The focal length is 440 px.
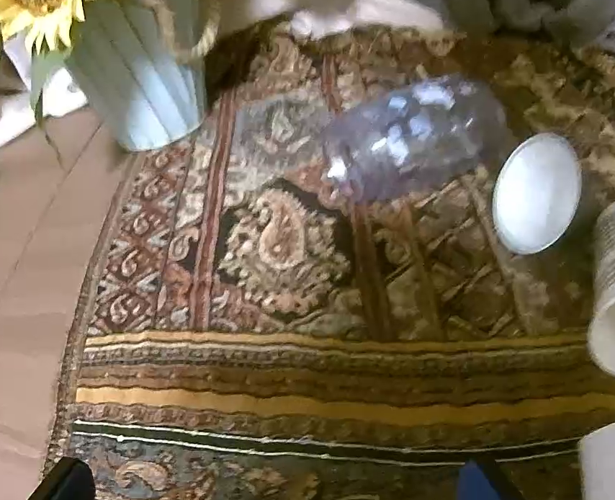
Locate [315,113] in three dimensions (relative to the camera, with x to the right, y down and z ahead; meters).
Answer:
(0.009, -0.127, 0.396)

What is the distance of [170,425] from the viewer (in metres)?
0.209

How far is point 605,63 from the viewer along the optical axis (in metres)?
0.420

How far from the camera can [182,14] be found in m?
0.310

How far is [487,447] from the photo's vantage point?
18.6cm

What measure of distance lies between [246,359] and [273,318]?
0.095 feet

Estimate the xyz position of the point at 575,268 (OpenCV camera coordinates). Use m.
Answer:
(0.175, 0.004, 0.252)

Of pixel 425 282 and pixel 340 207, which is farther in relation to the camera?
pixel 340 207

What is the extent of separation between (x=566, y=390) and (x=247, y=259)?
20.6cm

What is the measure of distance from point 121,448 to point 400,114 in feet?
0.836

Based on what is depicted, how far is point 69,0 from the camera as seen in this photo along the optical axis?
0.211m

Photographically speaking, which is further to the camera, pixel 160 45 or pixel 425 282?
pixel 160 45

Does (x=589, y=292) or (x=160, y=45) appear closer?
(x=589, y=292)

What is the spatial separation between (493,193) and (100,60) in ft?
1.041

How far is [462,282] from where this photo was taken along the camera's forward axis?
0.829 feet

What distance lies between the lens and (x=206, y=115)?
416 millimetres

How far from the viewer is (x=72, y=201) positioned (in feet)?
1.184

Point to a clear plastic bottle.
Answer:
(411, 141)
